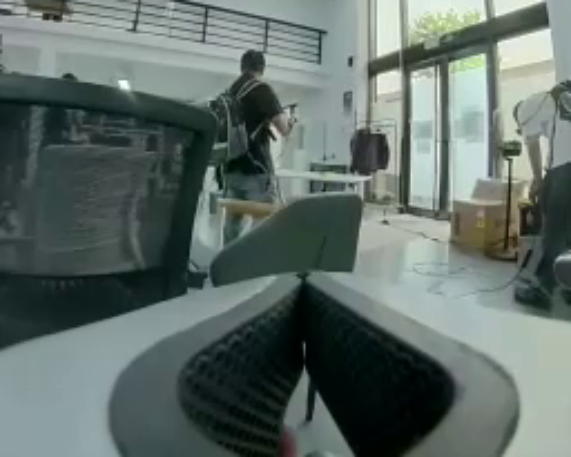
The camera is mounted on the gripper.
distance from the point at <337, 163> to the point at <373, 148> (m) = 0.85
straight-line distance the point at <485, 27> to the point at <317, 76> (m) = 3.14
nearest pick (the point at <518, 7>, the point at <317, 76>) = point at <518, 7>
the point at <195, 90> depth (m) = 5.06
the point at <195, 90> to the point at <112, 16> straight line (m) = 1.77
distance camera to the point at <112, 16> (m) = 4.11
